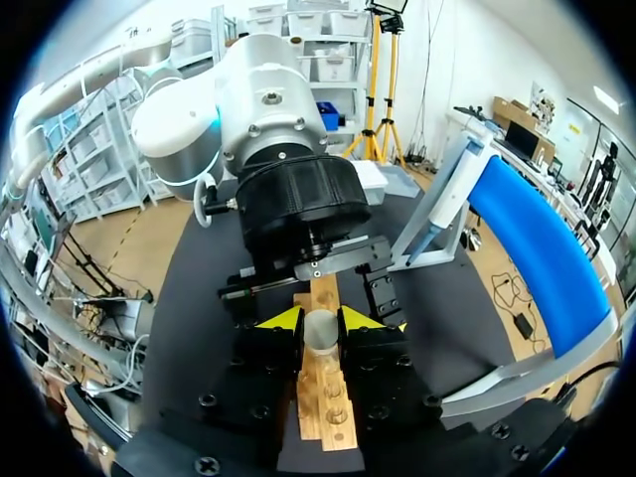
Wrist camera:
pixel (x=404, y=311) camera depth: 32.3 cm
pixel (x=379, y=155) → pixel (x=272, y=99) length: 173.2 cm
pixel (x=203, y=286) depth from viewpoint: 36.1 cm
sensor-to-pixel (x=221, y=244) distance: 44.1 cm
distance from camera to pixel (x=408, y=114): 203.5 cm
